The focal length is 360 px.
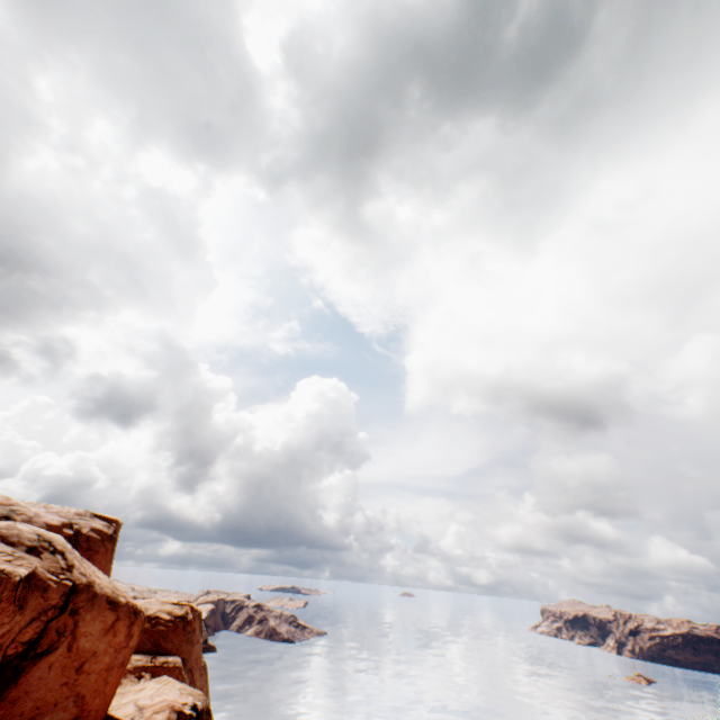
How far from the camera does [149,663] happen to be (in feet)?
125

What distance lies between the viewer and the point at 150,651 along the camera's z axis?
132ft

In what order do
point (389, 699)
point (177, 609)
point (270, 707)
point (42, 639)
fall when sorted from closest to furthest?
1. point (42, 639)
2. point (177, 609)
3. point (270, 707)
4. point (389, 699)

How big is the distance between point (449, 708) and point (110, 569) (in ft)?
262

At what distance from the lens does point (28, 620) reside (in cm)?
2105

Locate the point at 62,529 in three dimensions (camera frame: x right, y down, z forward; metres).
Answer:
(-25.29, 14.39, 30.59)

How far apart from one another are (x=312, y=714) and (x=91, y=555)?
208ft

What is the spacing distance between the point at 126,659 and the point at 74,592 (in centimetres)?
743

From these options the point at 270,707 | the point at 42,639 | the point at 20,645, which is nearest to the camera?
the point at 20,645

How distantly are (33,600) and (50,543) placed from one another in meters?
4.79

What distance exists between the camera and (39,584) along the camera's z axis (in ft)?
72.8

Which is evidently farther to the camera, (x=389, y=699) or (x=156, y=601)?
(x=389, y=699)

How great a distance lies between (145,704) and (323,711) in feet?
200

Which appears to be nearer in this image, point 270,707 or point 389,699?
point 270,707

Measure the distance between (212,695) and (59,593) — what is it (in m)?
74.0

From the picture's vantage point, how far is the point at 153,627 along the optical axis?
41.7m

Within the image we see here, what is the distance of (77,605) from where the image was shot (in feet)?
79.9

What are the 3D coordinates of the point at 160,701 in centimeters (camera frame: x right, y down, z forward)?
(-1518, 2596, 2738)

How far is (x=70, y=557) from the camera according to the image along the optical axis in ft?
85.6

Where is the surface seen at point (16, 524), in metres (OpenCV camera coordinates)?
(-23.87, 11.45, 25.00)

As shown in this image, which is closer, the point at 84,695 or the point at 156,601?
the point at 84,695

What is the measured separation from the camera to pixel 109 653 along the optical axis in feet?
84.6

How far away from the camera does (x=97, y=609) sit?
25.6 meters
